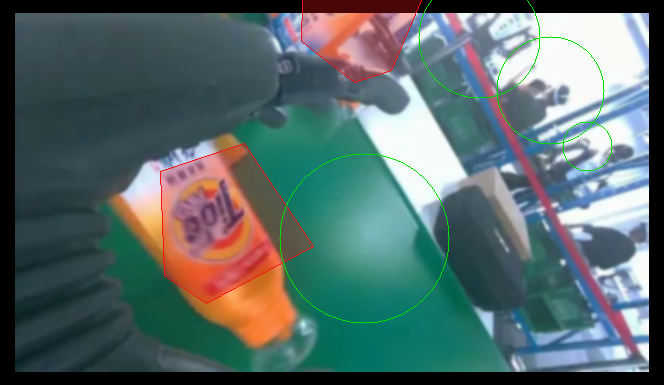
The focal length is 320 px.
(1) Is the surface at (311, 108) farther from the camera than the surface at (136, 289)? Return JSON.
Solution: {"answer": true}
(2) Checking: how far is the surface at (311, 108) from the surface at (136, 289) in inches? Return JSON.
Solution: {"answer_in": 15.6}
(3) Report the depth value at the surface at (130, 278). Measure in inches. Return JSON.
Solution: {"answer_in": 10.0}
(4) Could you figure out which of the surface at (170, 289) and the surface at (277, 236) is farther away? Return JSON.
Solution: {"answer": "surface at (277, 236)"}
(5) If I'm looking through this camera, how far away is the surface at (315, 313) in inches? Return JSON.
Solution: {"answer_in": 14.4}
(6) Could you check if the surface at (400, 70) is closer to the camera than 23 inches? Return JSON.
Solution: {"answer": false}
